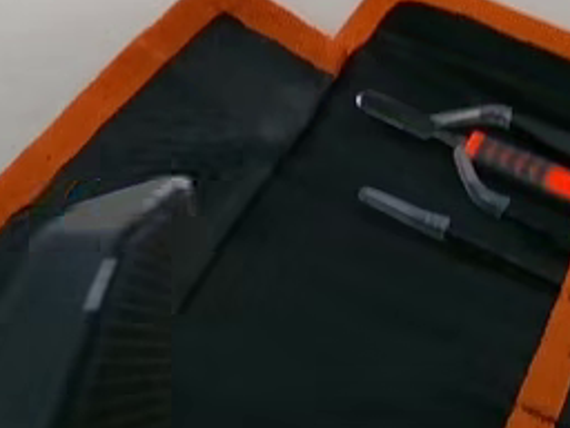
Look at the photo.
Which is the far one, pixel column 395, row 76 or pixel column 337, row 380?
pixel column 395, row 76
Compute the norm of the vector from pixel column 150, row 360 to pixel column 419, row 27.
202 millimeters
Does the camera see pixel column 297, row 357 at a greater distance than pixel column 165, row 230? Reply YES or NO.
YES
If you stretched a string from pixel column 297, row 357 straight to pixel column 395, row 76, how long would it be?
90 millimeters
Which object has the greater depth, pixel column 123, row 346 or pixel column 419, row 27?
pixel column 419, row 27
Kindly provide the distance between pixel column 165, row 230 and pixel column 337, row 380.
127 millimeters
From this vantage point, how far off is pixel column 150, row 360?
81 millimeters
